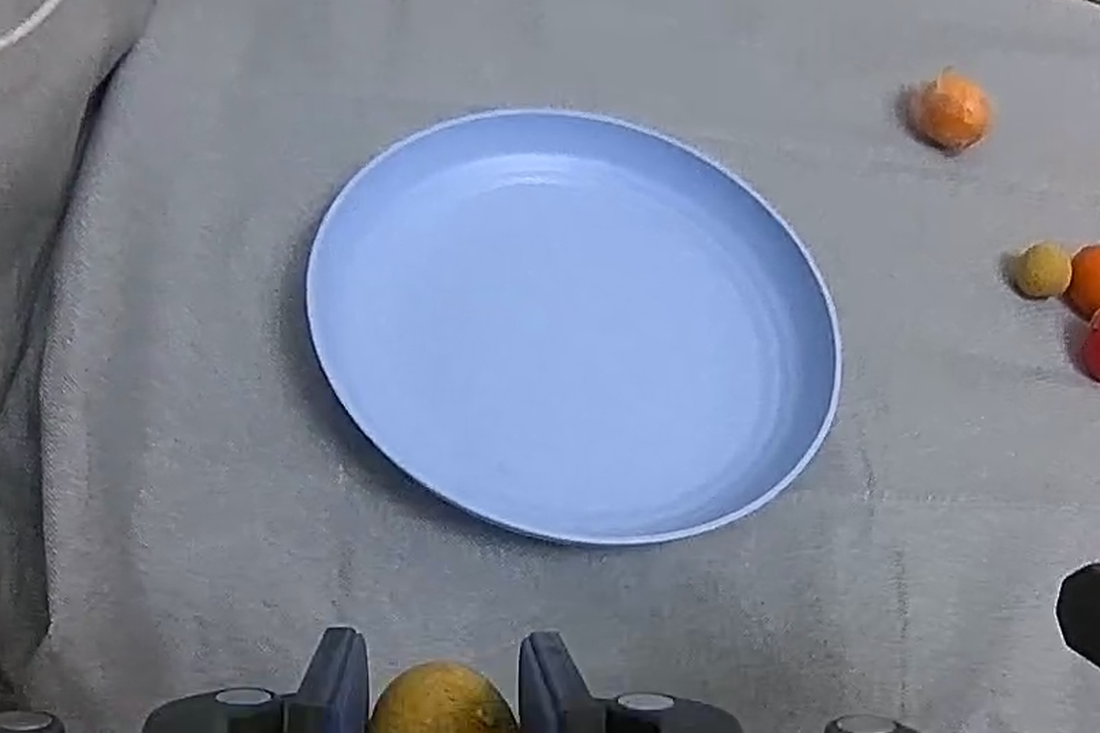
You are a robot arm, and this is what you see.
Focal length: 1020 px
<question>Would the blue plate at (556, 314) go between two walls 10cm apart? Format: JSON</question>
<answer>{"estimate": false}</answer>
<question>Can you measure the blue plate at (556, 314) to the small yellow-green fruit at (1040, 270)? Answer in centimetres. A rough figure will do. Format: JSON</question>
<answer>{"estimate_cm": 24}</answer>
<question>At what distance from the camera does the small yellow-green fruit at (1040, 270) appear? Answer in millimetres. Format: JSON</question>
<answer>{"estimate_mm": 412}</answer>
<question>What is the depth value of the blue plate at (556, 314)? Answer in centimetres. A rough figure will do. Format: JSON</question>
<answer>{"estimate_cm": 38}</answer>
